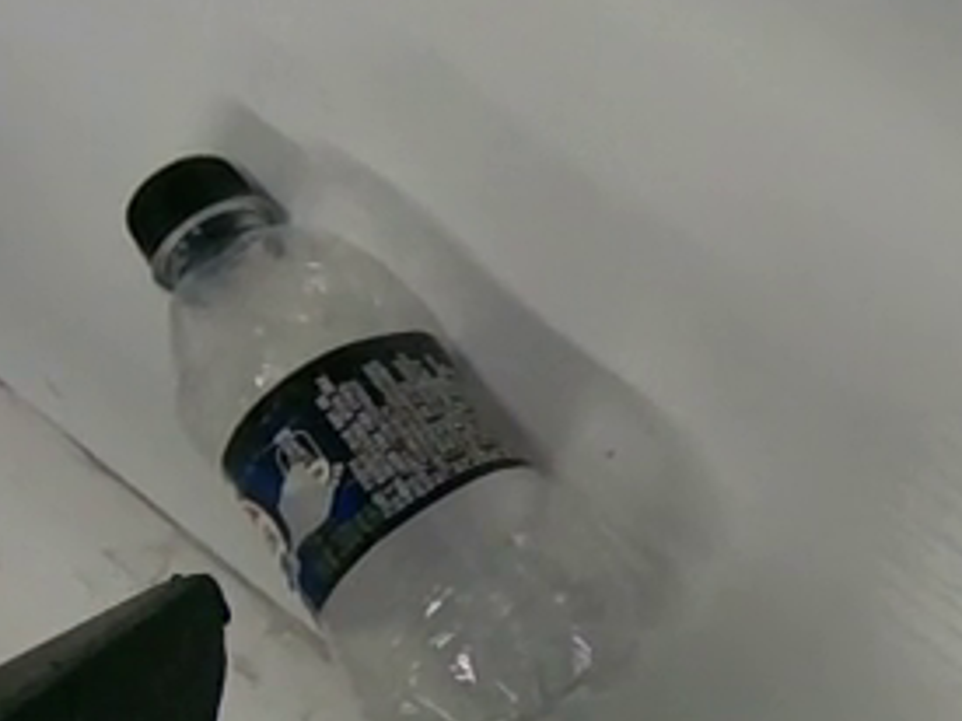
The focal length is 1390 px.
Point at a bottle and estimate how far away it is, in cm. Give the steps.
Position in the image: (460, 582)
Opposite edges: (257, 524), (457, 365)
Size in the image = sqrt((457 - 257)**2 + (524 - 365)**2) = 256 px
Real size ~ 5.4 cm
Depth = focal length * real size / size in the image = 1390 * 5.4 / 256 = 29.3 cm
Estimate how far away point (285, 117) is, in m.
0.334
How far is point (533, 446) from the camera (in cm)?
32.5
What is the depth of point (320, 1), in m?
0.322
